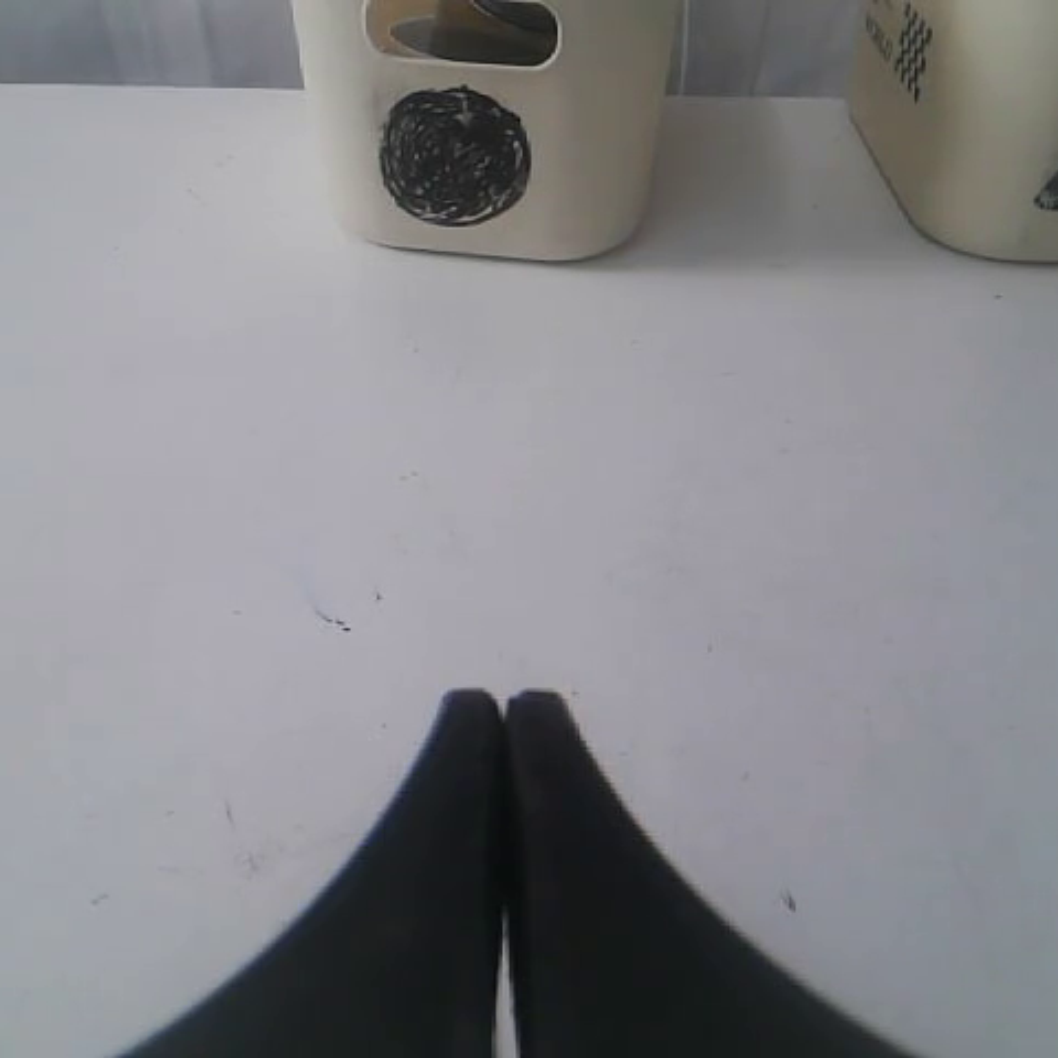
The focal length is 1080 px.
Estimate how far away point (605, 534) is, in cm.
36.2
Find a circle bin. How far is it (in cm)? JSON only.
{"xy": [483, 131], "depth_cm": 45.3}
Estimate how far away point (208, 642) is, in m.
0.320
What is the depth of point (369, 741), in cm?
29.3
